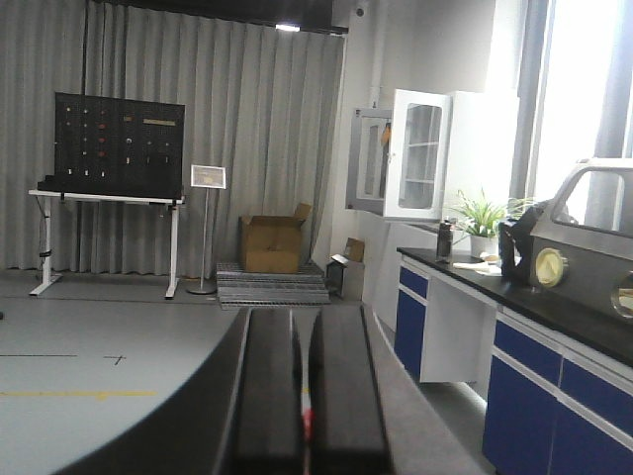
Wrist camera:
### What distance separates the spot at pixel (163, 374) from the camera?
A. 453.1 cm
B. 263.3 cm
B.

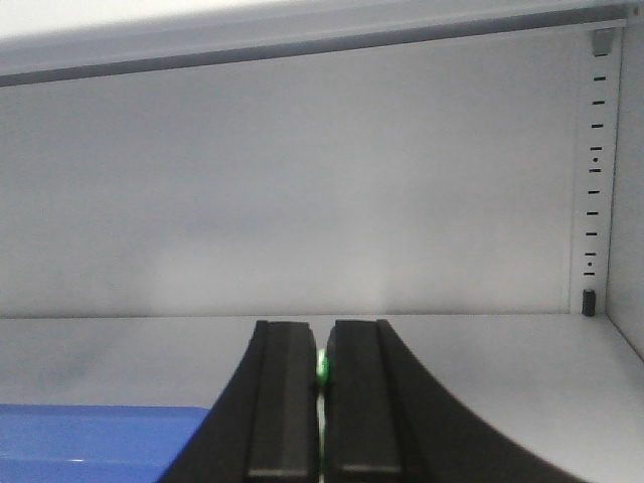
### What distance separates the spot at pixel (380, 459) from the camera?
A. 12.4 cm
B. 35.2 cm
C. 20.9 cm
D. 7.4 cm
D.

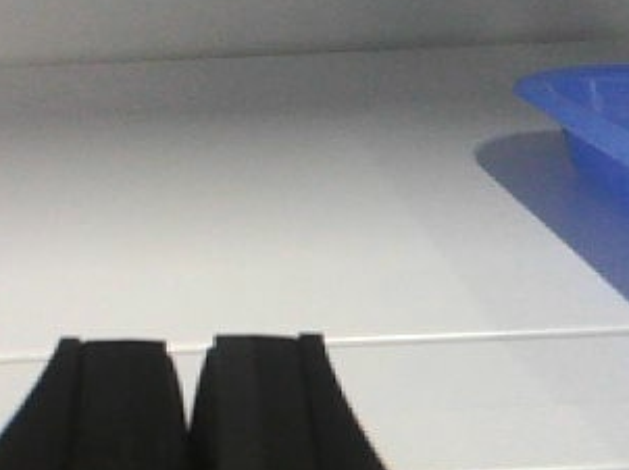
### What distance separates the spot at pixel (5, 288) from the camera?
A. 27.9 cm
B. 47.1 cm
A.

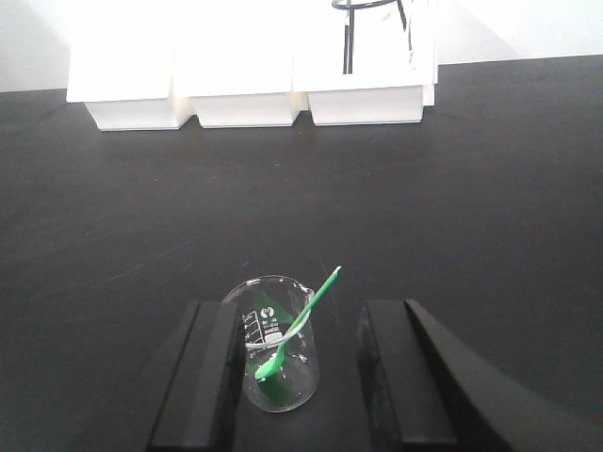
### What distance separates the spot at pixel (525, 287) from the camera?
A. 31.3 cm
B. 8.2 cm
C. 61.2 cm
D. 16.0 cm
A.

